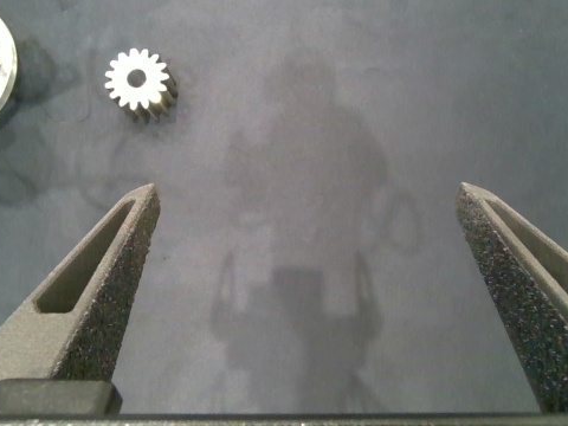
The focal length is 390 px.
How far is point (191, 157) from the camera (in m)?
0.320
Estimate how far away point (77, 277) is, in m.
0.089
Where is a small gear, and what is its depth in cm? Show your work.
Position in the image: (141, 84)
Edge pixels: (121, 107), (162, 61)
Apparent span = √((162 − 121)² + (107 − 61)²) = 62 px
Physical span ≈ 4.8 cm
Distance = focal length × physical span / apparent span = 390 × 4.8 / 62 = 30.2 cm
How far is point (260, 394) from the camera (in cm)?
29.8
